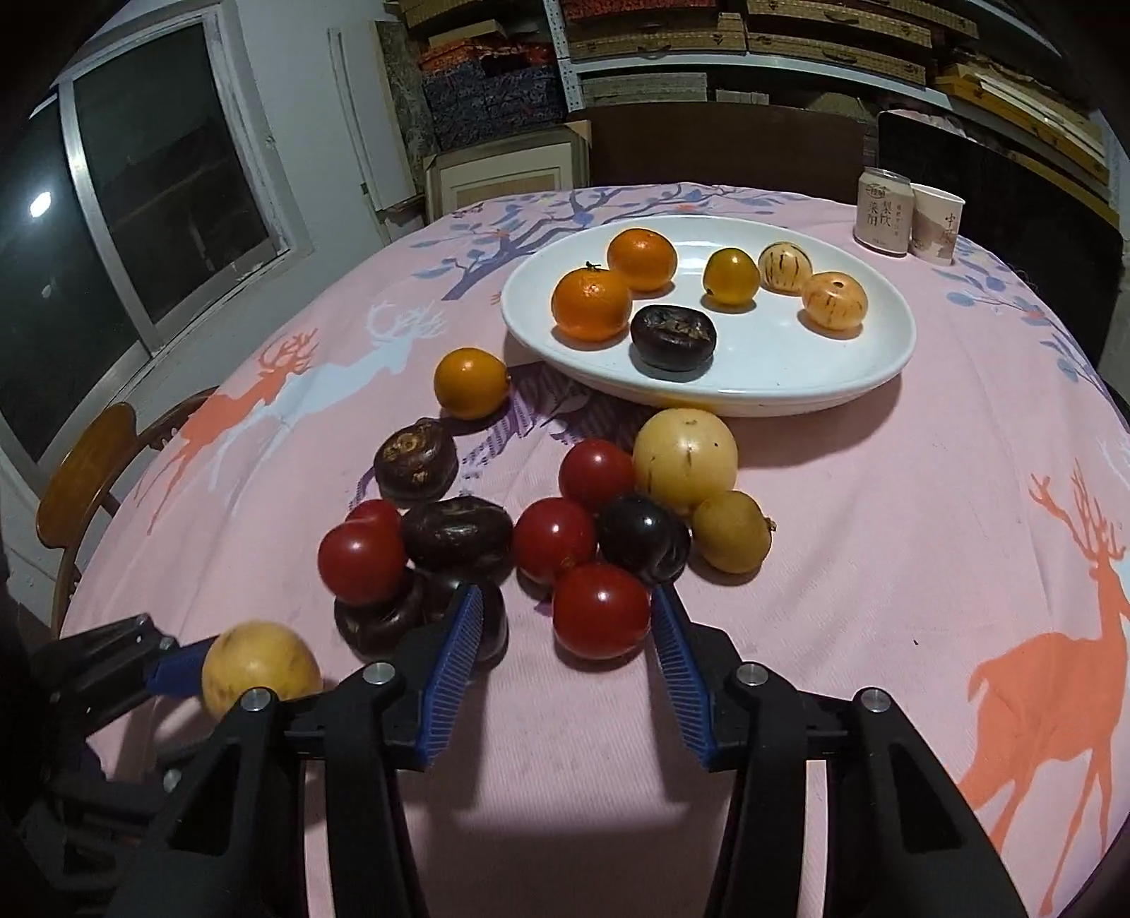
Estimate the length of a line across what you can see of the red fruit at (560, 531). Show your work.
Actual size ≈ 3.0 cm
Opposite edges: (514, 559), (589, 515)
Size in the image = √((589 - 514)² + (559 - 515)²) = 87 px
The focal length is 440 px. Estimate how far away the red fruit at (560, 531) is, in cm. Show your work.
Distance = focal length · actual size / size in the image = 440 · 3.0 / 87 = 15.2 cm
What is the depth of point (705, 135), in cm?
92.1
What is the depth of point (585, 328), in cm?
22.7
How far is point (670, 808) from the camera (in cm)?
9.8
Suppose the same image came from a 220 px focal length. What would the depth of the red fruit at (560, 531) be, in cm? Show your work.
Distance = focal length · actual size / size in the image = 220 · 3.0 / 87 = 7.6 cm
